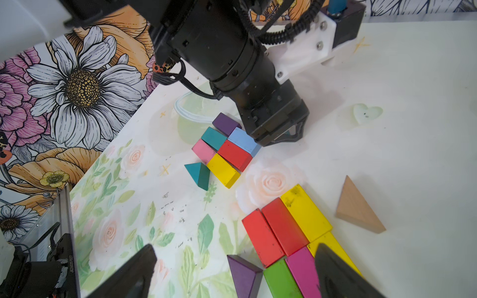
The purple brick at pixel 224,123 lies roughly 25.3 cm from the fingertips.
The side of the gripper that the tan triangle at pixel 355,211 is on is the right.
The along-axis distance from the fingertips to the tan triangle at pixel 355,211 works out to 6.6 cm.
